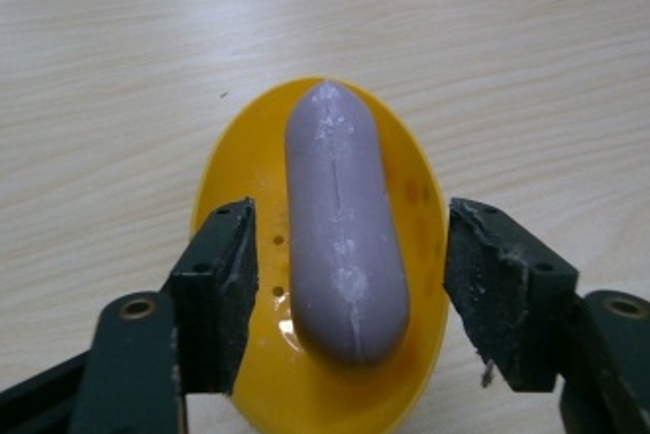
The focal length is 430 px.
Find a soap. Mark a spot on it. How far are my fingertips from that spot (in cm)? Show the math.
Where the fingertips would meet: at (354, 228), depth ≈ 11.4 cm
Soap: at (340, 222), depth ≈ 11.9 cm
Ahead = object depth - fingertip depth = 11.9 - 11.4 = 0.5 cm
Right of the fingertips ≈ -0.3 cm
Down from the fingertips ≈ -0.1 cm
Distance = √(ahead² + right² + down²) = √(0.5² + (-0.3)² + (-0.1)²) = 0.6 cm
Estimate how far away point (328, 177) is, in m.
0.129
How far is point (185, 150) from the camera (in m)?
0.218
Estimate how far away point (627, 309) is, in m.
0.064
